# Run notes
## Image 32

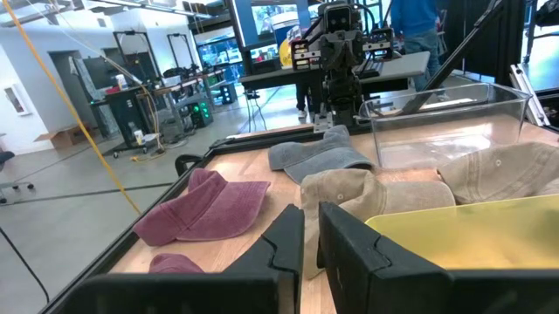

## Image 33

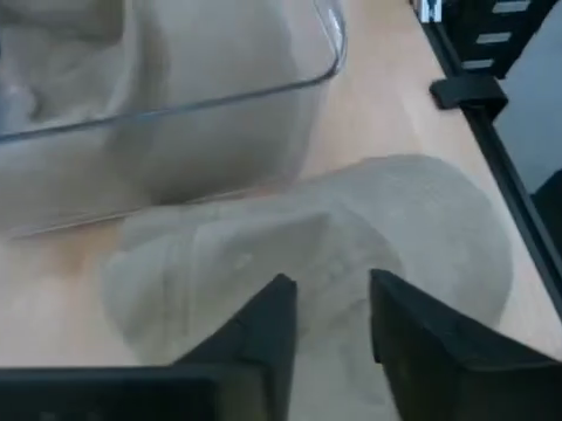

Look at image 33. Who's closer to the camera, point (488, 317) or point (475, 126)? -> point (488, 317)
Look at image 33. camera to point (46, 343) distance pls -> 201 millimeters
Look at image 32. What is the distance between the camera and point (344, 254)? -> 76 millimeters
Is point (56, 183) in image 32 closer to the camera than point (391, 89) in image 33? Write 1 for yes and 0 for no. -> 0
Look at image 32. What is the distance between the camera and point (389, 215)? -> 275 millimeters
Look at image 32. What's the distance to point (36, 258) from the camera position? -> 2179 millimeters
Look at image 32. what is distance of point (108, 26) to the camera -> 4919 millimeters
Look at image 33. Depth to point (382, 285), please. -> 92 millimeters
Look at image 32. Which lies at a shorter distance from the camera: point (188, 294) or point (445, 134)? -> point (188, 294)
